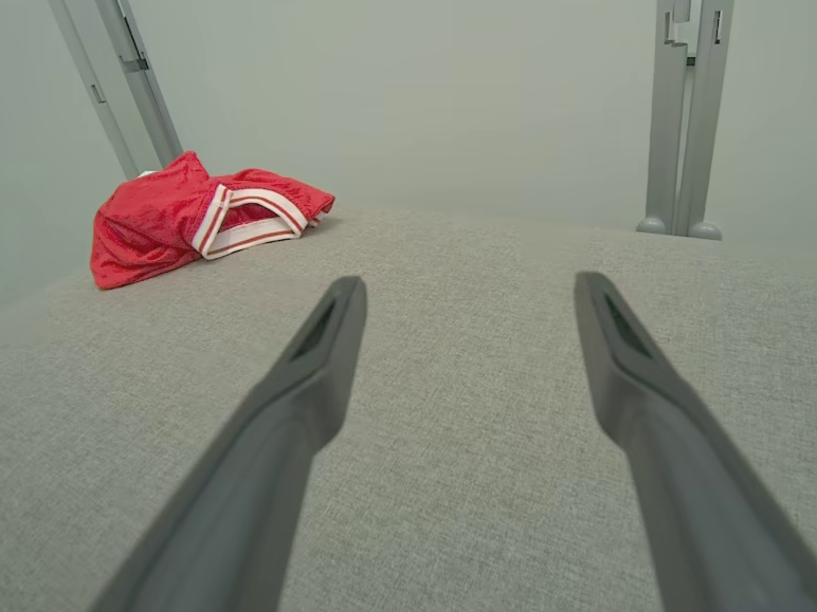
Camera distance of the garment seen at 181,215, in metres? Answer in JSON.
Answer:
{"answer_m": 0.450}
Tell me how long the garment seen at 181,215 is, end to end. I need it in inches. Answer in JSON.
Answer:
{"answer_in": 7.2}
